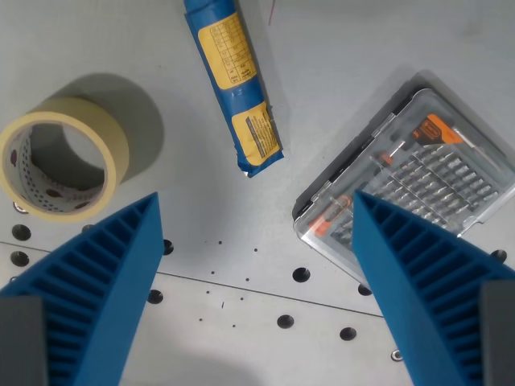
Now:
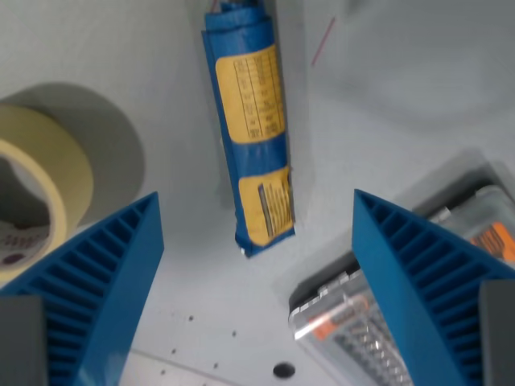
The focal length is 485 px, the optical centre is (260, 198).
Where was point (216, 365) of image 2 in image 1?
[247, 279]
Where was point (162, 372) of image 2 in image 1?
[207, 292]
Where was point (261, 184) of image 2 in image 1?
[247, 117]
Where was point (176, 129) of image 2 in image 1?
[181, 92]
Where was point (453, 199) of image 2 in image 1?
[398, 106]
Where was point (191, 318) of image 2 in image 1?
[220, 243]
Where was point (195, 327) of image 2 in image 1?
[225, 250]
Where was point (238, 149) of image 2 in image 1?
[226, 94]
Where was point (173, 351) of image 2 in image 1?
[212, 273]
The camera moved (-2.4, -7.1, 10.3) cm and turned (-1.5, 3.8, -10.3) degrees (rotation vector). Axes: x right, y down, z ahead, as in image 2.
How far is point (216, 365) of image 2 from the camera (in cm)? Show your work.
Match in image 1: (247, 279)
Lens distortion: small
Without the rotation = (247, 279) rotated by (1.5, -3.8, 10.3) degrees = (202, 260)
Parallax in y = 260 - 365 = -105 px
Pixels from centre = 260 - 198 = 62 px
Depth = (focal length * move down - pixels from centre * move ahead) / parallax = (485 * (-7.1) - 62 * 10.3) / (-105) = (-3443.5 - 638.6) / (-105) = -4082.1 / (-105) = 38.9 cm
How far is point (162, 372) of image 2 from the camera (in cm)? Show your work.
Match in image 1: (207, 292)
Lens distortion: small
Without the rotation = (207, 292) rotated by (1.5, -3.8, 10.3) degrees = (160, 266)
Parallax in y = 266 - 372 = -106 px
Pixels from centre = 266 - 198 = 68 px
Depth = (focal length * move down - pixels from centre * move ahead) / parallax = (485 * (-7.1) - 68 * 10.3) / (-106) = (-3443.5 - 700.4) / (-106) = -4143.9 / (-106) = 39.1 cm
